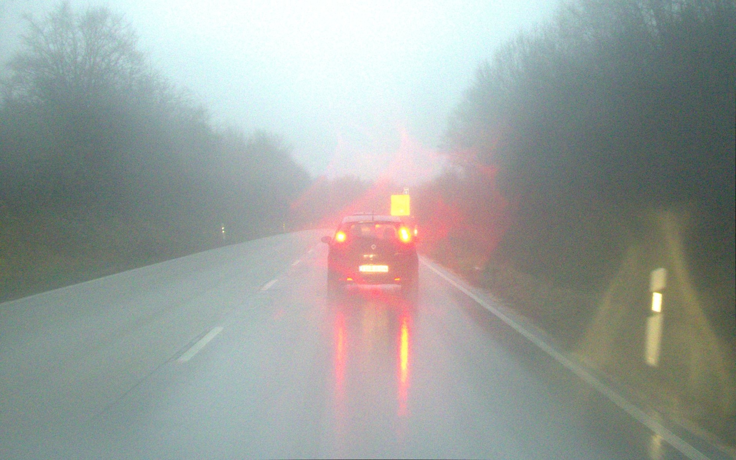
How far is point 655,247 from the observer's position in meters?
12.9

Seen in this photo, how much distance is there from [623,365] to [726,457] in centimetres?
412

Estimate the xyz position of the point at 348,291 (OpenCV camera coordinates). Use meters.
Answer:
(-0.29, 1.15, 22.81)

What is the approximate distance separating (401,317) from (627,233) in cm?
1022

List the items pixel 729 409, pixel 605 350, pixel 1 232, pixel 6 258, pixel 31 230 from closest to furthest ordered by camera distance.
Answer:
pixel 729 409 < pixel 605 350 < pixel 6 258 < pixel 1 232 < pixel 31 230

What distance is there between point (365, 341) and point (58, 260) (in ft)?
47.9

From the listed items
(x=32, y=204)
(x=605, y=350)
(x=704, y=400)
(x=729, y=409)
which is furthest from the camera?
(x=32, y=204)

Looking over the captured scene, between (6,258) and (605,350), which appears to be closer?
(605,350)

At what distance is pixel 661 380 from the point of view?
12609 mm

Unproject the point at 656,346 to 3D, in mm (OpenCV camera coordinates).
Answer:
(2839, 1172, 12807)

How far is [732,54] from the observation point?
37212 mm

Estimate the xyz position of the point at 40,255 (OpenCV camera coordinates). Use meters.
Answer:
(-8.64, 0.80, 34.86)

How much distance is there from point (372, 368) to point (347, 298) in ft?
4.25

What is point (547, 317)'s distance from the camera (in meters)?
18.7

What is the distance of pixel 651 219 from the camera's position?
12810 millimetres

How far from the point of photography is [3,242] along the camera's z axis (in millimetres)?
33029

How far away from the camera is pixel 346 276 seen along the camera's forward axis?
22911 mm

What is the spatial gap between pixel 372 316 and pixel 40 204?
803 inches

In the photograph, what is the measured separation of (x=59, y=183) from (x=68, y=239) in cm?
522

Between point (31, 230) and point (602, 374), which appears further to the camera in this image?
point (31, 230)

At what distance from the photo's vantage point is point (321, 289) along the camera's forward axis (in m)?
22.9

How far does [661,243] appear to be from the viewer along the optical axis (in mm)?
12833
